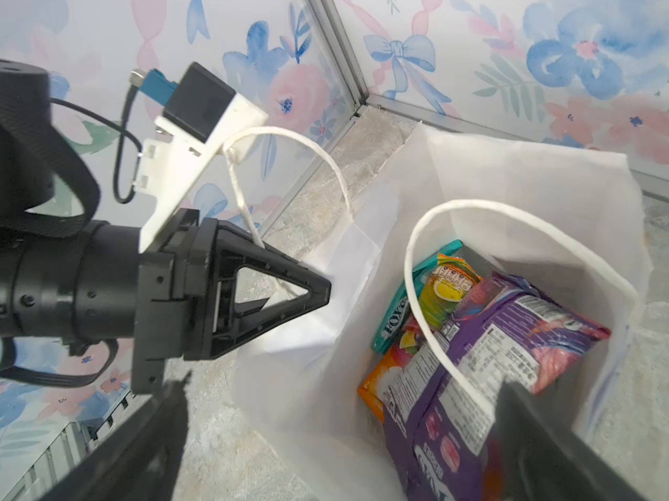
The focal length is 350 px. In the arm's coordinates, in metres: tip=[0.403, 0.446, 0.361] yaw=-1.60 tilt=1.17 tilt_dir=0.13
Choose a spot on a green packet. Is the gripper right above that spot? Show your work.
Green packet: pixel (392, 323)
Where the gripper would land: (435, 456)
Error right in the image ≈ -0.033 m
Error up in the image ≈ 0.103 m
Image right, in the arm's axes = (cos(yaw), sin(yaw)) = (cos(-1.60), sin(-1.60)) = (-0.029, -1.000)
Image up, in the arm's axes = (-sin(yaw), cos(yaw)) = (1.000, -0.029)
Move = error right × image right + error up × image up = -0.033 × (-0.029, -1.000) + 0.103 × (1.000, -0.029) = (0.104, 0.030) m
Target = tip + move = (0.403, 0.446) + (0.104, 0.030) = (0.507, 0.476) m
Distance to move = √(0.104² + 0.030²) = 0.108 m
Lined up (within 0.02 m)? 0.108 ≥ 0.02, so no
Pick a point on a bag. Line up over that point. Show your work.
Bag: pixel (304, 366)
Where the gripper would land: (435, 456)
Error right in the image ≈ -0.075 m
Error up in the image ≈ 0.048 m
Image right, in the arm's axes = (cos(yaw), sin(yaw)) = (cos(-1.60), sin(-1.60)) = (-0.029, -1.000)
Image up, in the arm's axes = (-sin(yaw), cos(yaw)) = (1.000, -0.029)
Move = error right × image right + error up × image up = -0.075 × (-0.029, -1.000) + 0.048 × (1.000, -0.029) = (0.050, 0.074) m
Target = tip + move = (0.403, 0.446) + (0.050, 0.074) = (0.453, 0.520) m
Distance to move = √(0.050² + 0.074²) = 0.089 m
Lined up to begin with (within 0.02 m)? 0.089 ≥ 0.02, so no
